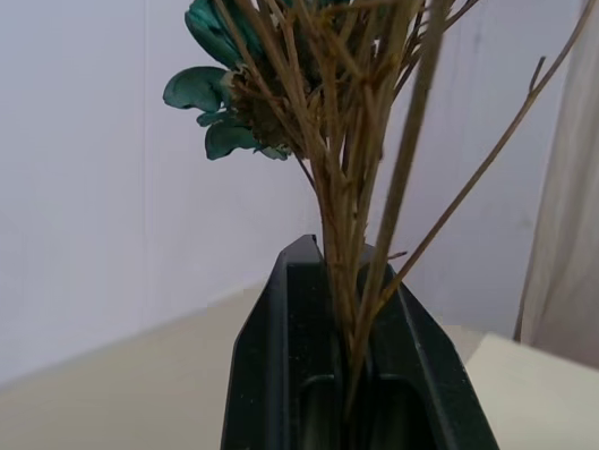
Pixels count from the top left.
Prompt: Depth reading at the stems at (369, 160)? Don't use digits.
Response: Seven centimetres

Prompt: Depth reading at the spot at (561, 109)? Don't use digits.
Response: Ninety-eight centimetres

Prompt: Depth reading at the spot at (126, 129)? Don't use digits.
Response: Fifty-six centimetres

Prompt: Depth reading at the spot at (156, 172)? Don't use digits.
Response: Sixty-one centimetres

Prompt: Depth reading at the spot at (147, 141)? Don't use digits.
Response: Fifty-eight centimetres

Prompt: Depth reading at the spot at (345, 447)? Don't use digits.
Response: Seven centimetres

Prompt: What's the camera's distance to the spot at (547, 277)? Don't use digits.
Response: One hundred eight centimetres

Prompt: please estimate depth for the spot at (563, 288)
Don't use digits.
Response: One hundred seven centimetres

